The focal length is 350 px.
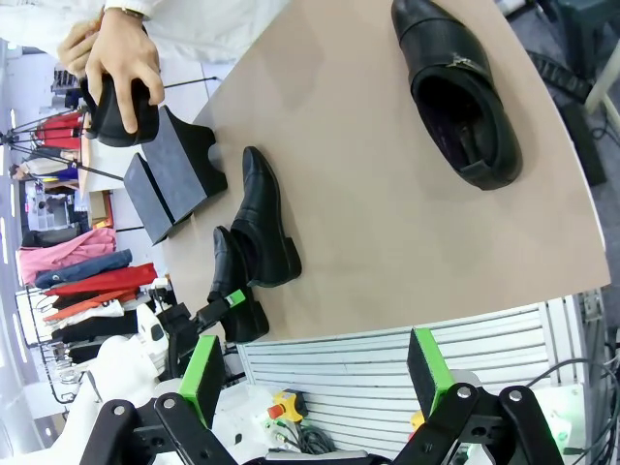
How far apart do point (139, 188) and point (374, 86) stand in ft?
2.618

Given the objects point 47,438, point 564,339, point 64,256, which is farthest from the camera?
point 47,438

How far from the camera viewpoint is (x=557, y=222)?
31.9cm

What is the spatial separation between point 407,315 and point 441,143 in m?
0.260

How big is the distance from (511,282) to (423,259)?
12.5cm

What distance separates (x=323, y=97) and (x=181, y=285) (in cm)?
82.2

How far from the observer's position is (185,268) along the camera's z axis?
41.87 inches

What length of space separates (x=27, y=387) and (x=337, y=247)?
6282 millimetres

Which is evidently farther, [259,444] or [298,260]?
[259,444]

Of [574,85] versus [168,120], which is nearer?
[168,120]

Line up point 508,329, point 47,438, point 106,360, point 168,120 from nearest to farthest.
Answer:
point 508,329 < point 106,360 < point 168,120 < point 47,438

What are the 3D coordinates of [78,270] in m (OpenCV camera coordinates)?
(-1.438, 0.188, 1.871)

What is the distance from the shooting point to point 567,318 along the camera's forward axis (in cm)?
42.3

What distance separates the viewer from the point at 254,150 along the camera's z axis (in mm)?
654

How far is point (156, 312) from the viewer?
0.625 m

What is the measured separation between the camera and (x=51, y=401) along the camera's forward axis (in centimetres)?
432.8

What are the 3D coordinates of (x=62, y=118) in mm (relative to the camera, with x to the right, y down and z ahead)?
(-3028, -1495, 3387)

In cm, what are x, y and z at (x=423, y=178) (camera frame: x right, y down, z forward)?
(14.9, -8.0, 43.8)

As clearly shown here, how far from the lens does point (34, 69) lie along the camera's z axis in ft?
17.362

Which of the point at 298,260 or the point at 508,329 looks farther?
the point at 298,260

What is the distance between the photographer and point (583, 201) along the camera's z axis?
0.293m

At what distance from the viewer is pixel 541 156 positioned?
1.052ft

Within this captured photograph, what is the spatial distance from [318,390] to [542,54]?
1.335m
